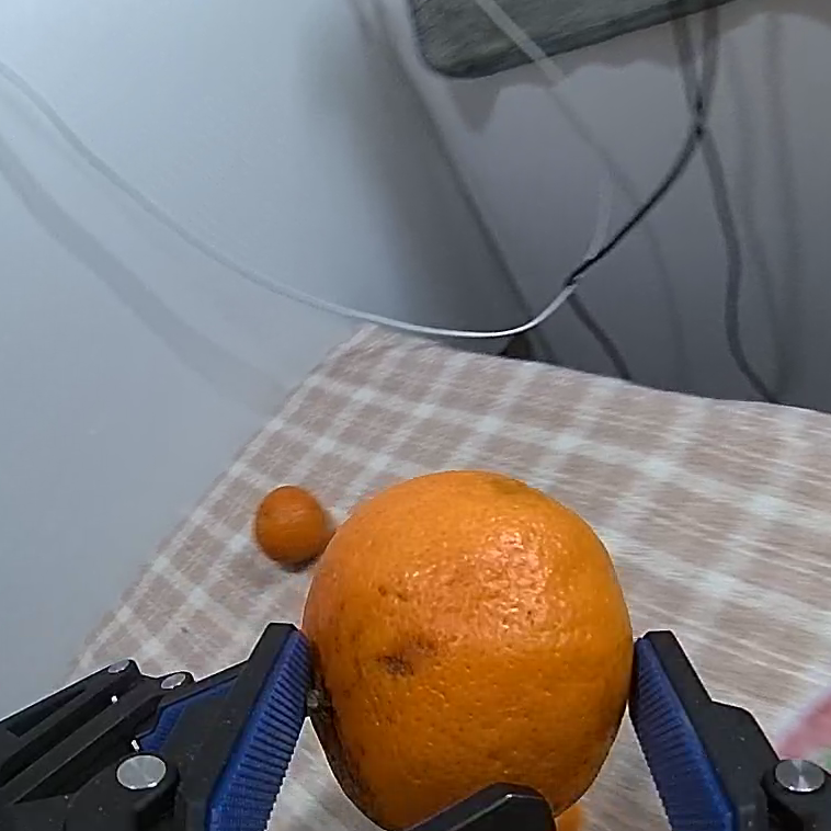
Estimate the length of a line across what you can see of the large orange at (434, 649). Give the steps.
Real size ≈ 5.3 cm
Edge pixels: (317, 663), (629, 627)
Apparent size = sqrt((629 - 317)^2 + (663 - 627)^2) = 314 px
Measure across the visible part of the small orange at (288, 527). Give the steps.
Real size ≈ 3.7 cm
Edge pixels: (264, 552), (317, 500)
Apparent size = sqrt((317 - 264)^2 + (552 - 500)^2) = 74 px
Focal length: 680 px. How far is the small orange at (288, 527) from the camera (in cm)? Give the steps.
Depth = focal length * real size / apparent size = 680 * 3.7 / 74 = 34.0 cm
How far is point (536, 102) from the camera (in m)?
0.40
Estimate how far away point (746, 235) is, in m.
0.38
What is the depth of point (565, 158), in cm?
42.6
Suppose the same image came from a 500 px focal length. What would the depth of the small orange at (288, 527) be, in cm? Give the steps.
Depth = focal length * real size / apparent size = 500 * 3.7 / 74 = 25.0 cm
